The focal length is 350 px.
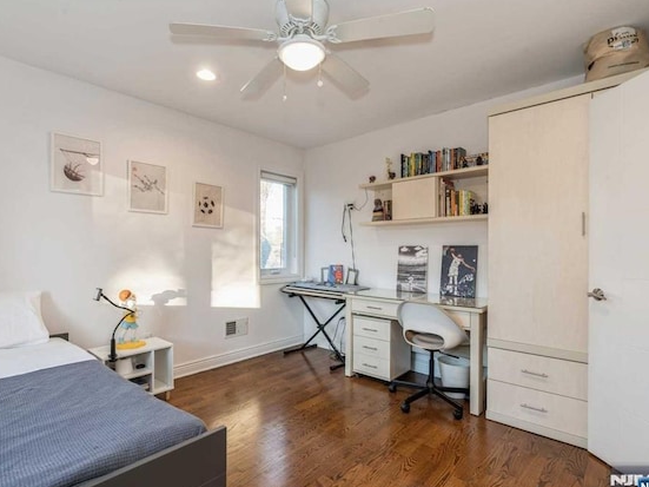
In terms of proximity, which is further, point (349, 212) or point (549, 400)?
point (349, 212)

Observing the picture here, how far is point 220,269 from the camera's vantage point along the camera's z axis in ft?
11.6

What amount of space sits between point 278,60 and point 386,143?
7.08 feet

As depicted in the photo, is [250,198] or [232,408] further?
[250,198]

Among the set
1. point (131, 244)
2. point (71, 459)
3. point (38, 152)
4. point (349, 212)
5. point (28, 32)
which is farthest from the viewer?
point (349, 212)

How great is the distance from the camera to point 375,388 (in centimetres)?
305

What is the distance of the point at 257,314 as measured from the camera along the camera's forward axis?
153 inches

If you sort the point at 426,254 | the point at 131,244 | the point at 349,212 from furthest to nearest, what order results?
1. the point at 349,212
2. the point at 426,254
3. the point at 131,244

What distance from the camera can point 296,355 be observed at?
3.93 metres

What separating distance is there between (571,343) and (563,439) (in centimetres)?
60

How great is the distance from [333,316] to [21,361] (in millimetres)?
2734

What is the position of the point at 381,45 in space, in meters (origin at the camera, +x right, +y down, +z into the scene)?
(0.35, -1.24, 2.22)

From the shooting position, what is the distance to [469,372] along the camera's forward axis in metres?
2.84

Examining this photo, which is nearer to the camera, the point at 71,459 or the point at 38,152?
the point at 71,459

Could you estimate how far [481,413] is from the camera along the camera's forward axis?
260 centimetres

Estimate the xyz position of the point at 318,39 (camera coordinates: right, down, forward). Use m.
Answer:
(-0.03, -0.97, 1.67)

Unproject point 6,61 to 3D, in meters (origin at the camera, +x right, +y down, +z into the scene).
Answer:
(-2.16, -1.23, 2.27)

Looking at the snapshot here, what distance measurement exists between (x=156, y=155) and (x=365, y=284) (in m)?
2.48

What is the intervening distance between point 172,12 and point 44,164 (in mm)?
1491

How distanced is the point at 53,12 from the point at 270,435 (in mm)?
2765

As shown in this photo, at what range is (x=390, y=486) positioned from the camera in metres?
1.79

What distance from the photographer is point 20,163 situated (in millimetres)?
2316

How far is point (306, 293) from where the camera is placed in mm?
3775
